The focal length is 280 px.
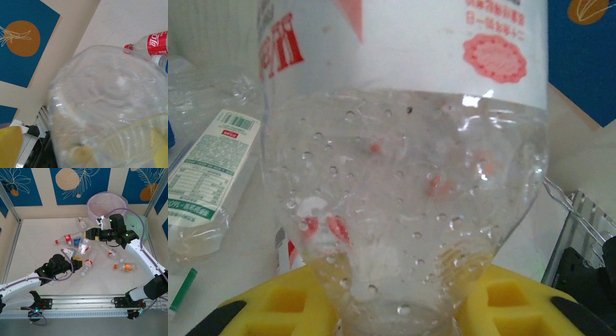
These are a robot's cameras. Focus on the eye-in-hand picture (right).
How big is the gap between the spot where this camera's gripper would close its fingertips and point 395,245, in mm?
42

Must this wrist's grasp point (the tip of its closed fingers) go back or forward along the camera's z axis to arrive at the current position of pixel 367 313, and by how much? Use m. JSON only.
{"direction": "back", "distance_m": 0.037}

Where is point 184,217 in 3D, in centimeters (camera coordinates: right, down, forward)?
(-14.6, 3.5, 19.1)

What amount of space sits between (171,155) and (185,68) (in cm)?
10.8

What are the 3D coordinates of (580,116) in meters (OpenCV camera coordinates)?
(0.391, -0.106, 0.568)

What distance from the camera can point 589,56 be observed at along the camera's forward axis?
0.525 m

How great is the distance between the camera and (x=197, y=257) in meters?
0.227

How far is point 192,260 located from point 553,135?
0.668 metres

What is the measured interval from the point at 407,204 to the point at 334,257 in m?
0.019

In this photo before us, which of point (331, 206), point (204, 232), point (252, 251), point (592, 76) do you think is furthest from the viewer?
point (592, 76)

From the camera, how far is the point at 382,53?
53 millimetres

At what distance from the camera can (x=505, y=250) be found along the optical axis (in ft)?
1.304

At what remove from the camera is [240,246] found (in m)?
0.251

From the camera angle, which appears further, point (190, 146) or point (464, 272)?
point (190, 146)

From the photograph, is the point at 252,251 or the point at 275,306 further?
the point at 252,251

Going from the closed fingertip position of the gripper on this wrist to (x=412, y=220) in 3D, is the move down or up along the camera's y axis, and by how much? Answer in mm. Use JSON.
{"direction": "up", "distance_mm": 24}

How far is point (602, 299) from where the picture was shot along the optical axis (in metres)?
0.336

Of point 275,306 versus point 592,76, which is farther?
point 592,76

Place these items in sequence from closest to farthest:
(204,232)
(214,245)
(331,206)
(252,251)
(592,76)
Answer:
(331,206) < (204,232) < (214,245) < (252,251) < (592,76)

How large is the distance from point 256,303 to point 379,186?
3.7cm

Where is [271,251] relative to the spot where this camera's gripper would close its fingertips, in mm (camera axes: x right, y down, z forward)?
(-116, 45, 167)

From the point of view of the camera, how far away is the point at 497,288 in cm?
6.5

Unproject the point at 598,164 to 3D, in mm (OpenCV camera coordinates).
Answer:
(437, -7, 579)

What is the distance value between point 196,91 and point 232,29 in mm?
78

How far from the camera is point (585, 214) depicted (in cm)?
56.3

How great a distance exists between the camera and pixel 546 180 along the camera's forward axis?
1.867 ft

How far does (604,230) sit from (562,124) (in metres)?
0.234
